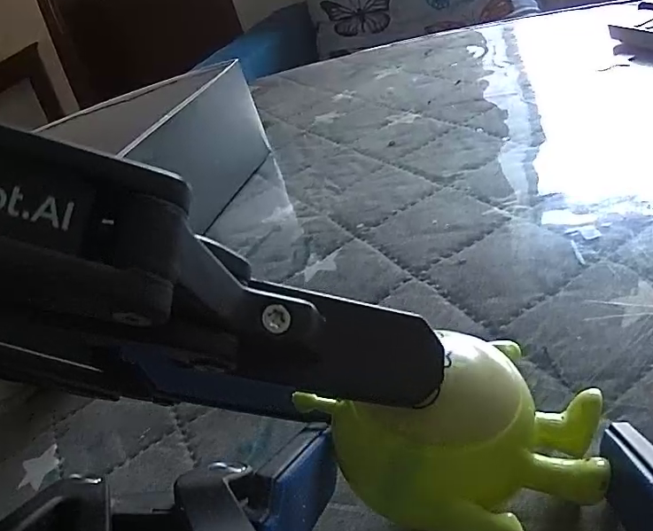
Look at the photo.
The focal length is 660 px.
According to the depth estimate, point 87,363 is 15.8 cm from the camera.
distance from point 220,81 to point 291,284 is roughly 16.6 cm
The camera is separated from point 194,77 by 43.5 cm.
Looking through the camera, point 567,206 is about 26.9 cm away.
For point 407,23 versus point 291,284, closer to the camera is point 291,284.
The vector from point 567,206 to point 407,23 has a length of 142.8 cm.
